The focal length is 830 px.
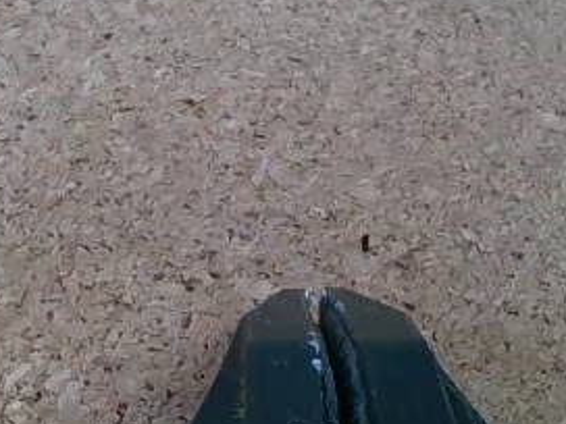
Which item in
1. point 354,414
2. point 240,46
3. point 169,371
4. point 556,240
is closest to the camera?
point 354,414

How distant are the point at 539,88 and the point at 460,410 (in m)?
0.089

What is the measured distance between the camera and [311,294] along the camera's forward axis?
0.114 meters

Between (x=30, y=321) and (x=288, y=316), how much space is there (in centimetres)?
3.6

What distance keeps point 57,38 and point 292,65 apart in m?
0.042

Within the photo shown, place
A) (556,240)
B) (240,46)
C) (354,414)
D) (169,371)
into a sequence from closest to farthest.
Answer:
(354,414), (169,371), (556,240), (240,46)

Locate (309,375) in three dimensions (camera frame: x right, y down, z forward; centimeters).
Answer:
(0.2, 1.6, 8.0)

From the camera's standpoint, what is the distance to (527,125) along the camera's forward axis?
0.468 feet

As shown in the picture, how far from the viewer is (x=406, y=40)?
15.5 centimetres

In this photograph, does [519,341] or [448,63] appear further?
[448,63]

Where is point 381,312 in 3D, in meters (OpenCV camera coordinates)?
(0.011, 0.012, 0.095)

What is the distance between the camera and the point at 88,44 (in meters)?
0.144

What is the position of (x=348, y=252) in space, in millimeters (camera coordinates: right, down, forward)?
(9, 6, 120)

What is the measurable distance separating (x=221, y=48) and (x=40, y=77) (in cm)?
3.2

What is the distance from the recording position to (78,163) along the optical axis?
4.93 inches

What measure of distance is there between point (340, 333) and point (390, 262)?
31 millimetres

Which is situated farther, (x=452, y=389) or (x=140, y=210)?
(x=140, y=210)

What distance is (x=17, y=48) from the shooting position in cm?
14.1

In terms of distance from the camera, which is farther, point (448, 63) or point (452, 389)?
point (448, 63)

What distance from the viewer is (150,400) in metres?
0.101

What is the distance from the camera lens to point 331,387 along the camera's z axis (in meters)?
0.081

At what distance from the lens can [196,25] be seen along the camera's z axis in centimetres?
15.1
